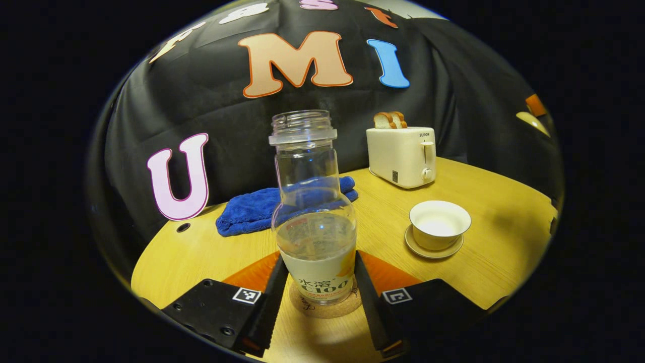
**I'd like to know the distance between the blue towel at (254, 209) and the spot at pixel (395, 228). [inches]**
10.6 inches

**Estimate the camera's range to the blue towel at (254, 209). [inches]**
12.0 inches

**What is the true 3D distance from the spot at pixel (234, 115) to the spot at pixel (401, 249), in inches?**
20.5 inches

**Not the pixel distance, the real one: how far is the spot at pixel (365, 94) from the spot at pixel (444, 228), in inches?**
19.8 inches

